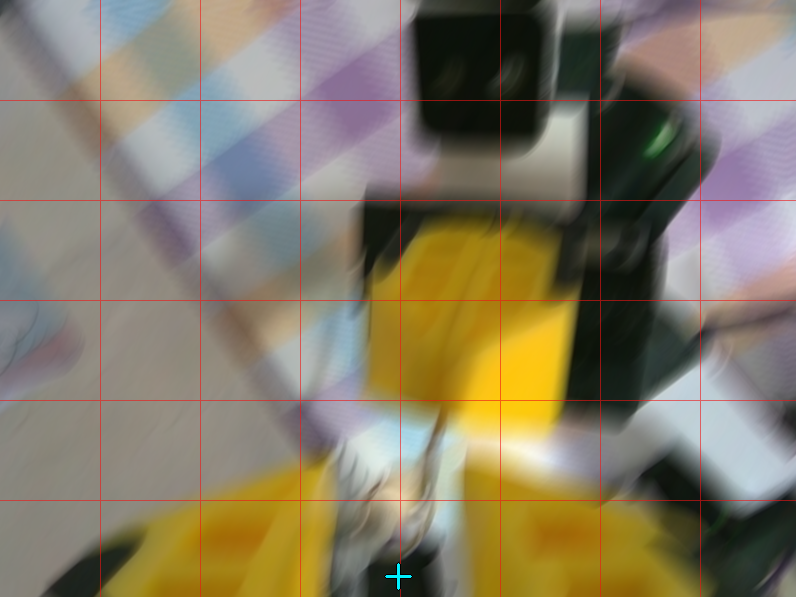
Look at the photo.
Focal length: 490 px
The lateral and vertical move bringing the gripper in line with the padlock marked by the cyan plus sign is 0.6 centimeters right and 31.8 centimeters down.
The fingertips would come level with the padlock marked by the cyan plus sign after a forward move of 19.8 centimeters.
